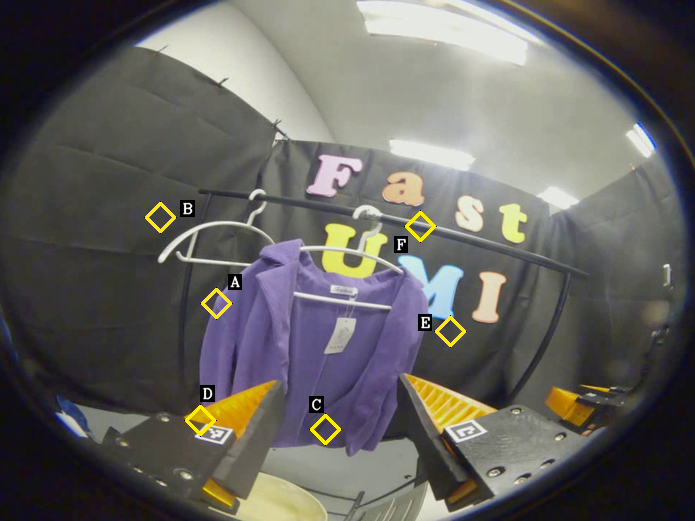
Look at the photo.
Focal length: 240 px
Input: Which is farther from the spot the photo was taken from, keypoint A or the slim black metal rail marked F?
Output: the slim black metal rail marked F
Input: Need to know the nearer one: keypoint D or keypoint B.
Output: keypoint D
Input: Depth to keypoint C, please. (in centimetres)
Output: 47.0 centimeters
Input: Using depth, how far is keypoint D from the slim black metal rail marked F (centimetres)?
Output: 42.9 centimeters
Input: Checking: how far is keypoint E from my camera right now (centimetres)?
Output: 107.3 centimeters
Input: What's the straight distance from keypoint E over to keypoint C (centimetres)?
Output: 85.4 centimeters
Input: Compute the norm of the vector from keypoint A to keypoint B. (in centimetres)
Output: 87.6 centimeters
